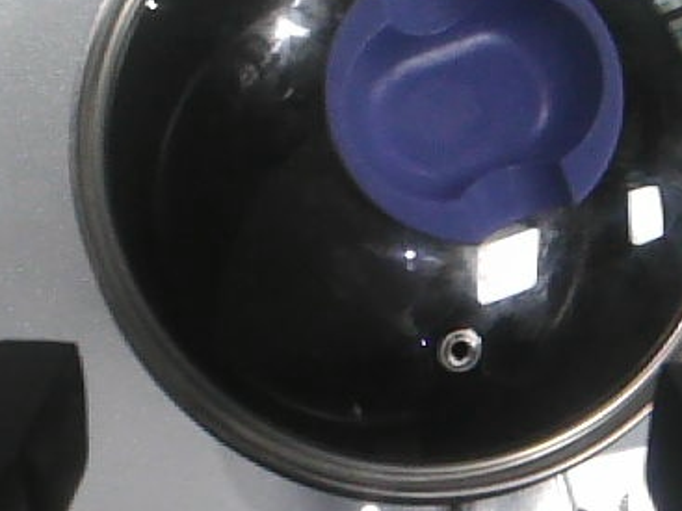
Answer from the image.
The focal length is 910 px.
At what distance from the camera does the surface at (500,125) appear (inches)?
The estimated depth of the surface at (500,125) from the camera is 7.2 in.

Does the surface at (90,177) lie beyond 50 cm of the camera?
No

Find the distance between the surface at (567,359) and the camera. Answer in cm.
The surface at (567,359) appears at a camera distance of 22.2 cm.

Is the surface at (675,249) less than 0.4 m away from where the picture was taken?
Yes

